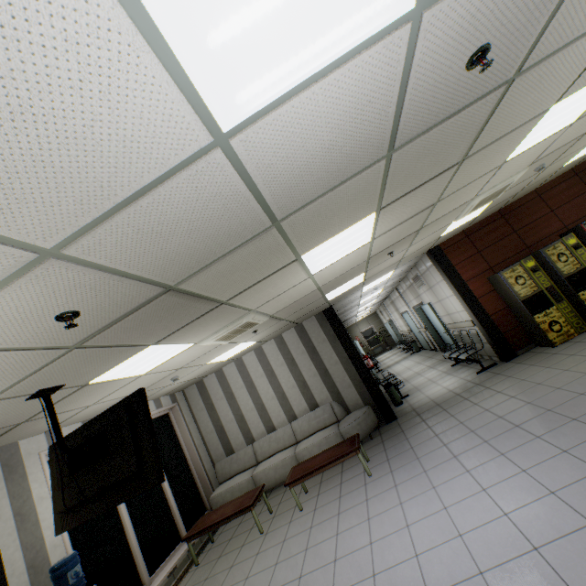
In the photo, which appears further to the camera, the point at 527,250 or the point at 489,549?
the point at 527,250

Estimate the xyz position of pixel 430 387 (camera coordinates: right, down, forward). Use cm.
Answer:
(391, 269, 832)

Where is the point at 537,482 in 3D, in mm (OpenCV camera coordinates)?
(2616, 2019, 3129)

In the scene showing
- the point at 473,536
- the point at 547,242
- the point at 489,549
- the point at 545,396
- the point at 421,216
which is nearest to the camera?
the point at 489,549

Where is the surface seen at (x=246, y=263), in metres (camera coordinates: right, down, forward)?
(-0.43, -0.27, 2.70)

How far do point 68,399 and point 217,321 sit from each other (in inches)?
82.9

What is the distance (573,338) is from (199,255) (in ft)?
26.2

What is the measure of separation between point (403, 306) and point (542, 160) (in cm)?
984

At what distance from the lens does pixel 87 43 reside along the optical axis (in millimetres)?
817

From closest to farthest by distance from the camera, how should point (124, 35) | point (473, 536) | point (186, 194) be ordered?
1. point (124, 35)
2. point (186, 194)
3. point (473, 536)

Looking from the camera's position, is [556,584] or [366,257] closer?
[556,584]

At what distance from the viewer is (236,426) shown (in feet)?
26.7

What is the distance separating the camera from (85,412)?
4.88 metres

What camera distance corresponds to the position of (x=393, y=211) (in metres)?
3.45

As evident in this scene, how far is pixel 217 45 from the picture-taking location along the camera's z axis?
3.22 ft

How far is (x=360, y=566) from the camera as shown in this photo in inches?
131

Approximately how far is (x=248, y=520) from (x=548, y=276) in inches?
331

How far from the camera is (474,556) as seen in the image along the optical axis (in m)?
2.70

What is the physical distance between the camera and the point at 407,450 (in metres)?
5.39

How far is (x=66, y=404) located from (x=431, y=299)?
977 centimetres

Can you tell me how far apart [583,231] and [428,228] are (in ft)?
13.6

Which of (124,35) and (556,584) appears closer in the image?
(124,35)

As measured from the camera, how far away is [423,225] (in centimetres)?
492
